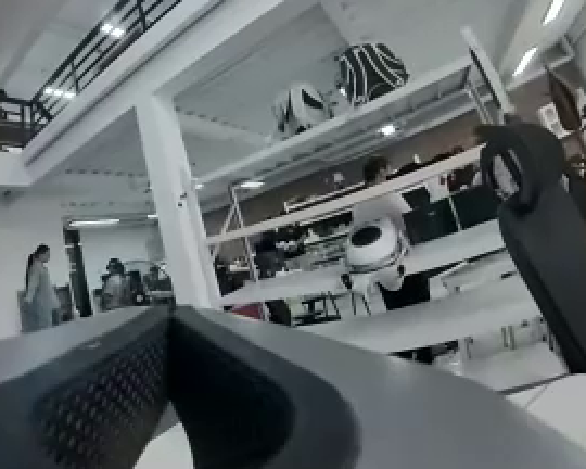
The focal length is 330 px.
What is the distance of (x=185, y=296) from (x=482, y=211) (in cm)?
205.8

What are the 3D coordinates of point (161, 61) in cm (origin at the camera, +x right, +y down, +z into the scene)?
(-90.9, -124.5, 202.5)

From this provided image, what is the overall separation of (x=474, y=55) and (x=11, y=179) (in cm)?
425.3

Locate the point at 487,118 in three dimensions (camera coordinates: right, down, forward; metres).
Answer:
(1.209, -0.621, 1.910)

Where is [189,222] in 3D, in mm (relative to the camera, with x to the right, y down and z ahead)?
(-685, -65, 2175)

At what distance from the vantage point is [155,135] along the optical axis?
2.13 meters

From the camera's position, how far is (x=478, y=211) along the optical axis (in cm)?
227.0

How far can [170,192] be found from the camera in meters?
2.12

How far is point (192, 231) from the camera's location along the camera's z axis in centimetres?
217.6

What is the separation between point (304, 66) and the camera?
2.89 m

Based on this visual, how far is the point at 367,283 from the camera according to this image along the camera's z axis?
1752 millimetres

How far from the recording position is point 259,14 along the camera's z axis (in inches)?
66.08

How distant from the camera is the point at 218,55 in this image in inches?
76.76

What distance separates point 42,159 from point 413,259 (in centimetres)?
364.8

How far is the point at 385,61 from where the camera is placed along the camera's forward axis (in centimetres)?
165.2
